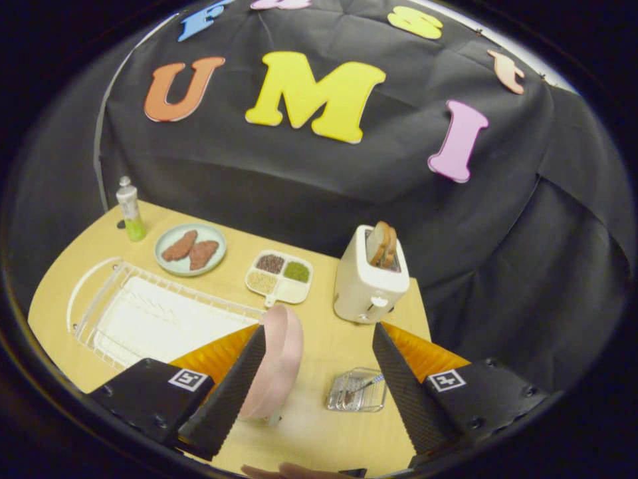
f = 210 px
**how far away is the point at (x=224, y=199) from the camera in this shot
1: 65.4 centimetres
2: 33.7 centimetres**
1: 65.4 centimetres

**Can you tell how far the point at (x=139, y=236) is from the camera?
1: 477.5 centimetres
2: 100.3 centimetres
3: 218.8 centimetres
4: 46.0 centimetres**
4: 46.0 centimetres

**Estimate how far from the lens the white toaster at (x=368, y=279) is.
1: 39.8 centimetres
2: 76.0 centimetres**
1: 39.8 centimetres

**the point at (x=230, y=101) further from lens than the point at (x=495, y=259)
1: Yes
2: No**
2: No

